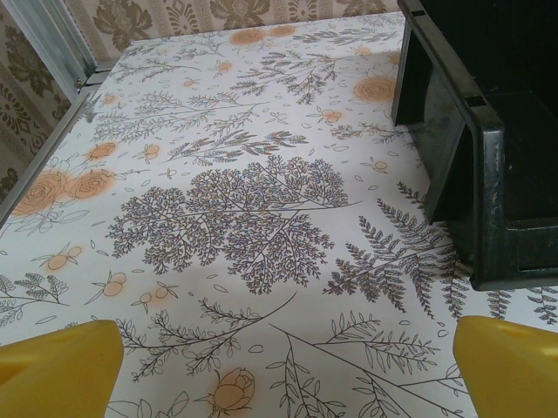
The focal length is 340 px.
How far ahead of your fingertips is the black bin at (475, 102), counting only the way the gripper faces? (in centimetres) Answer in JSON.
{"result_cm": 7.3}

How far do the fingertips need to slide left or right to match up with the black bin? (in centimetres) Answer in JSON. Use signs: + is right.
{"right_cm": 7.7}

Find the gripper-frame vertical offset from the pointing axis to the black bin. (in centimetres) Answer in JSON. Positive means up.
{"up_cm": 5.1}

